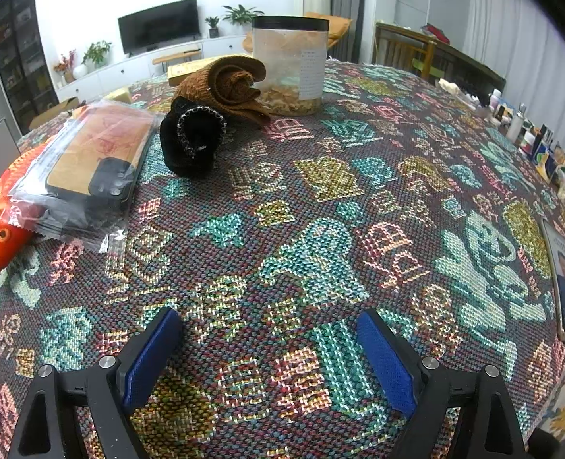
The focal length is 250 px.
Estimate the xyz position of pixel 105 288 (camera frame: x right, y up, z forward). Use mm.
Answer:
(-109, -35, 120)

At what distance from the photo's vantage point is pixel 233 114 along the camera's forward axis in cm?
19.9

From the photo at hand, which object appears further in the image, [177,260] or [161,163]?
[161,163]

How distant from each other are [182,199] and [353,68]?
21.52 inches

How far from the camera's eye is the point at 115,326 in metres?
0.106

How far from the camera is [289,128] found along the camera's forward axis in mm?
242

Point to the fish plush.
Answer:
(4, 228)

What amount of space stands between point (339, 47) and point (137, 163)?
102.46 inches

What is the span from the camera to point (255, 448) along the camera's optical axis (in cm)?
7.5

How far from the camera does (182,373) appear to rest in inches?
3.75

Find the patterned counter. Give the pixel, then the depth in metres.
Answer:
(347, 228), 0.159 metres

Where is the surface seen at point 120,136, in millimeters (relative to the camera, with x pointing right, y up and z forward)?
(-156, 94, 189)

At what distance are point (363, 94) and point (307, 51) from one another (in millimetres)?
175

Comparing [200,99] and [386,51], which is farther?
[386,51]

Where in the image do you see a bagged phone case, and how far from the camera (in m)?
[97,160], 0.157 m

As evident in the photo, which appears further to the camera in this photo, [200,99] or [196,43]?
[196,43]

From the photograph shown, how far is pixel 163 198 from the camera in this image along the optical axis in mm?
170

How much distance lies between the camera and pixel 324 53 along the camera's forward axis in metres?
0.226

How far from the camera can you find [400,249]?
0.148 meters

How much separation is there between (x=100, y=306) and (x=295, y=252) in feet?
0.408
